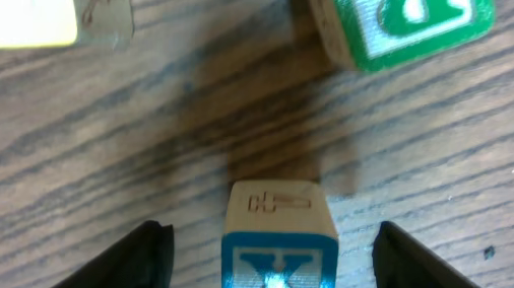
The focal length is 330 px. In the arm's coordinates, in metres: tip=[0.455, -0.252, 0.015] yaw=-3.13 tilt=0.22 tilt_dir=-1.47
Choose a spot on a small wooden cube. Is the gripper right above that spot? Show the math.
Small wooden cube: pixel (278, 241)
Where the gripper would land: (257, 241)
Gap right in the picture ≈ 0.005 m
Gap up in the picture ≈ 0.008 m
Picture right, in the arm's axes = (cos(yaw), sin(yaw)) = (cos(-3.13), sin(-3.13)) = (-1.000, -0.012)
Picture up, in the arm's axes = (-sin(yaw), cos(yaw)) = (0.012, -1.000)
Move = gap right × picture right + gap up × picture up = 0.005 × (-1.000, -0.012) + 0.008 × (0.012, -1.000) = (-0.005, -0.008) m
Goal = tip + move = (0.455, -0.252) + (-0.005, -0.008) = (0.450, -0.260) m
Distance to move = √((-0.005)² + (-0.008)²) = 0.009 m
Lined up (within 0.02 m)? 0.009 < 0.02, so yes
